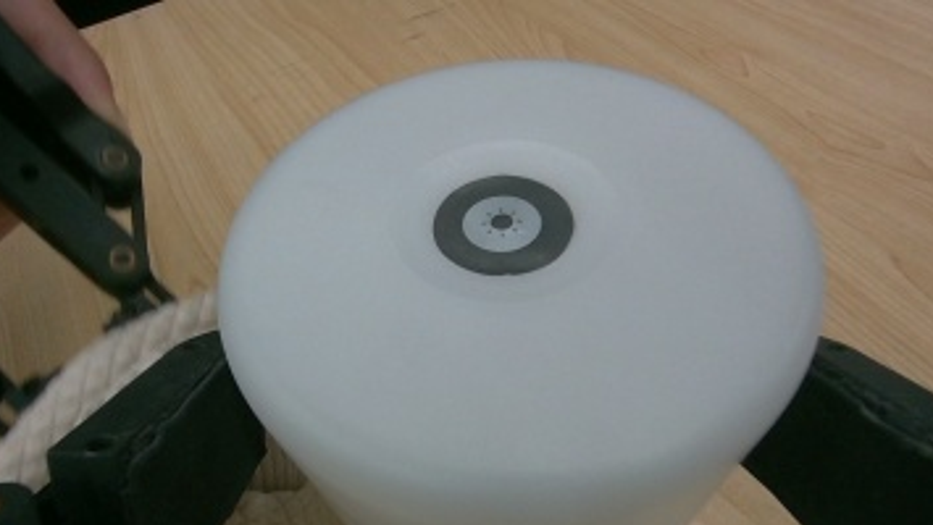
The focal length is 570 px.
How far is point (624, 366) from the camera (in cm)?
6.1
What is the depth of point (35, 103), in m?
0.114
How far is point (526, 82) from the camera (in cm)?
8.9
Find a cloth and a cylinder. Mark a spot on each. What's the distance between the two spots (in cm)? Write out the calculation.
Cloth: at (95, 381), depth ≈ 9.9 cm
Cylinder: at (516, 345), depth ≈ 6.3 cm
Difference across the image ≈ 7.0 cm
Depth difference = 9.9 − 6.3 = 3.6 cm
Distance = √(difference across the image² + depth difference²) = √(7.0² + 3.6²) = 7.9 cm
